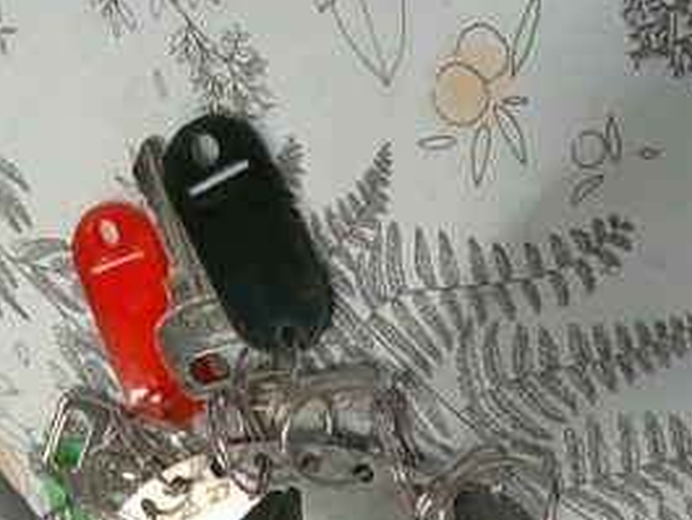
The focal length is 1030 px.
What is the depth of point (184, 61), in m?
0.20
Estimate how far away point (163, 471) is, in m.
0.23
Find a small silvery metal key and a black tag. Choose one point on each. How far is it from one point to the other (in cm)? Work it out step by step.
Small silvery metal key: at (197, 335), depth ≈ 21.0 cm
Black tag: at (225, 186), depth ≈ 19.8 cm
Gap in the image plane ≈ 2.9 cm
Depth gap = 21.0 - 19.8 = 1.2 cm
Total distance = √(gap in the image plane² + depth gap²) = √(2.9² + 1.2²) = 3.1 cm
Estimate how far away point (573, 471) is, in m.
0.19
